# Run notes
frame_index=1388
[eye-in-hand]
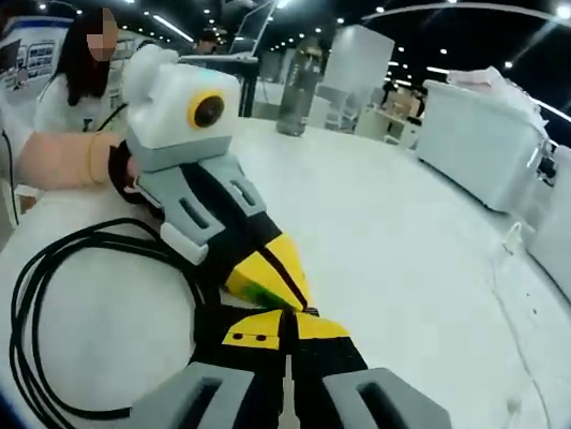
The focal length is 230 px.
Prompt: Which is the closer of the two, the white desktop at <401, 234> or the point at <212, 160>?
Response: point at <212, 160>

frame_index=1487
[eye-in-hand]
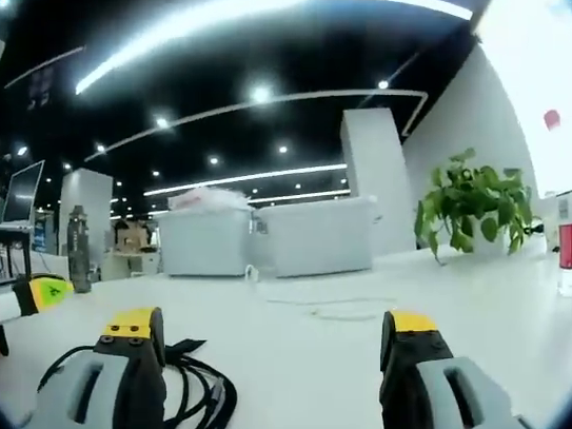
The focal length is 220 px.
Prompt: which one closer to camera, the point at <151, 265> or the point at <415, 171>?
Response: point at <151, 265>

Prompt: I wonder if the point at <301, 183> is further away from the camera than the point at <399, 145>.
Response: Yep.

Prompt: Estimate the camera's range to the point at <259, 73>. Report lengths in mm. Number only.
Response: 2427

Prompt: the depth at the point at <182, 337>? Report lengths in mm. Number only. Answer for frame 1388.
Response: 107

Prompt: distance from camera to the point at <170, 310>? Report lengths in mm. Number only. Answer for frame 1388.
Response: 120

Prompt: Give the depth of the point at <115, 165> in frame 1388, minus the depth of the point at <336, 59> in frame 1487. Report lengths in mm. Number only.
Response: -2040

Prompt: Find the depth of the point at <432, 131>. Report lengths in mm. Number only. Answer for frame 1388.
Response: 573

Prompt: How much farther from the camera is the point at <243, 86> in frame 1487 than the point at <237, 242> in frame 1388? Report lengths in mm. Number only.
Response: 2521

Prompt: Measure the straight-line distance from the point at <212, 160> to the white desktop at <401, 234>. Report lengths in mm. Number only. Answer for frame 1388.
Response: 219

